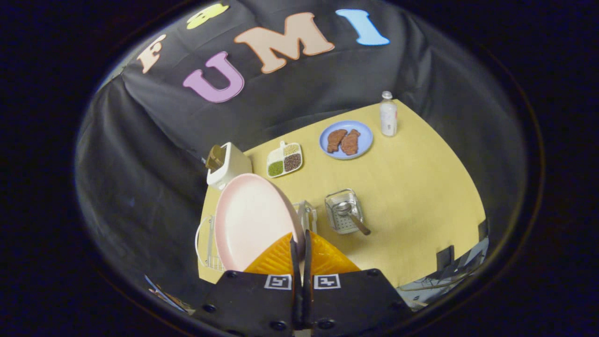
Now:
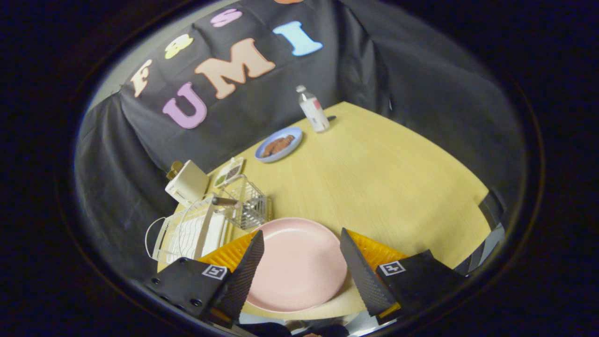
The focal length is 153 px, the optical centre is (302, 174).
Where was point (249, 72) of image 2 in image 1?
[305, 49]
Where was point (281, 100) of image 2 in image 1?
[335, 83]
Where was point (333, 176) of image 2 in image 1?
[408, 188]
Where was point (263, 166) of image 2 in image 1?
[332, 163]
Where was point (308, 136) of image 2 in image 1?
[376, 137]
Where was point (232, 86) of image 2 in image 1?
[282, 61]
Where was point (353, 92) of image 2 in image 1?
[404, 91]
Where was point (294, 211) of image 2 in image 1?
[380, 214]
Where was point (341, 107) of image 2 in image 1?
[397, 107]
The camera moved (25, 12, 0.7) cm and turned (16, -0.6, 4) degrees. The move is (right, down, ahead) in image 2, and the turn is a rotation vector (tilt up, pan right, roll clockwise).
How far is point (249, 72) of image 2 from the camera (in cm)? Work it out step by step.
Match in image 1: (305, 49)
Lens distortion: too large to triangulate
Depth ≈ 57.4 cm
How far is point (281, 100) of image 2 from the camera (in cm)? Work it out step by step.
Match in image 1: (335, 83)
Lens distortion: too large to triangulate
Depth ≈ 70.0 cm
